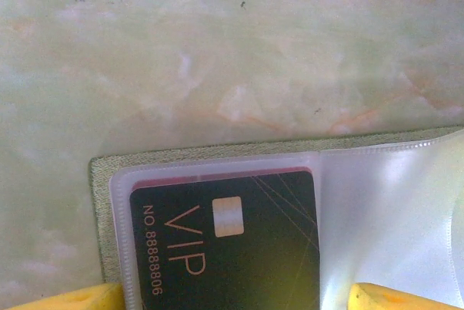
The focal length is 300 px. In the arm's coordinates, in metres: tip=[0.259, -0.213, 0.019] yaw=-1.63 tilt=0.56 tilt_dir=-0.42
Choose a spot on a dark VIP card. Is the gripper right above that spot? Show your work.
Dark VIP card: at (232, 262)
Spot straight below the gripper: (235, 279)
Offset right in the image ≈ -0.002 m
Offset up in the image ≈ 0.007 m
Image right, in the arm's axes = (cos(yaw), sin(yaw)) = (cos(-1.63), sin(-1.63)) = (-0.059, -0.998)
Image up, in the arm's axes = (-sin(yaw), cos(yaw)) = (0.998, -0.059)
Move = offset right × image right + offset up × image up = -0.002 × (-0.059, -0.998) + 0.007 × (0.998, -0.059) = (0.007, 0.002) m
Target = tip + move = (0.259, -0.213) + (0.007, 0.002) = (0.266, -0.211) m
Length of the move = √(0.007² + 0.002²) = 0.007 m
Lined up (within 0.02 m)? 0.007 < 0.02, so yes
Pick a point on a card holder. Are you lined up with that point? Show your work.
Card holder: at (209, 151)
Spot straight below the gripper: (235, 279)
Offset right in the image ≈ -0.008 m
Offset up in the image ≈ 0.042 m
Image right, in the arm's axes = (cos(yaw), sin(yaw)) = (cos(-1.63), sin(-1.63)) = (-0.059, -0.998)
Image up, in the arm's axes = (-sin(yaw), cos(yaw)) = (0.998, -0.059)
Move = offset right × image right + offset up × image up = -0.008 × (-0.059, -0.998) + 0.042 × (0.998, -0.059) = (0.042, 0.006) m
Target = tip + move = (0.259, -0.213) + (0.042, 0.006) = (0.301, -0.207) m
Length of the move = √(0.042² + 0.006²) = 0.042 m
Lined up (within 0.02 m)? 0.042 ≥ 0.02, so no
